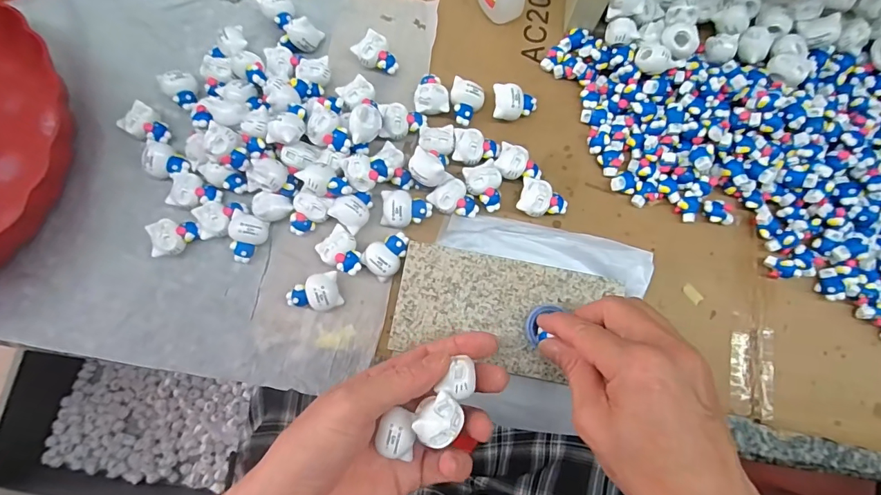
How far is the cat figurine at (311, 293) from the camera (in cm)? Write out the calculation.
Edges: (285, 299), (344, 299)
Physical span ≈ 4.0 cm
Span in the image = 344 − 285 = 59 px
Focal length ≈ 440 px
Depth = focal length × physical span ÷ span in the image = 440 × 4.0 ÷ 59 = 29.8 cm
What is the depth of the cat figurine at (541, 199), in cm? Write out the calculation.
Edges: (515, 205), (567, 205)
Physical span ≈ 3.7 cm
Span in the image = 567 − 515 = 52 px
Depth = focal length × physical span ÷ span in the image = 440 × 3.7 ÷ 52 = 31.3 cm
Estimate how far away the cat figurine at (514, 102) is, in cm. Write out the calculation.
Edges: (494, 101), (536, 101)
Physical span ≈ 3.2 cm
Span in the image = 536 − 494 = 42 px
Depth = focal length × physical span ÷ span in the image = 440 × 3.2 ÷ 42 = 33.5 cm
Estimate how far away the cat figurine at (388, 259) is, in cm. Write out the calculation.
Edges: (370, 271), (405, 235)
Physical span ≈ 3.5 cm
Span in the image = √((405 − 370)² + (271 − 235)²) = 50 px
Depth = focal length × physical span ÷ span in the image = 440 × 3.5 ÷ 50 = 30.8 cm
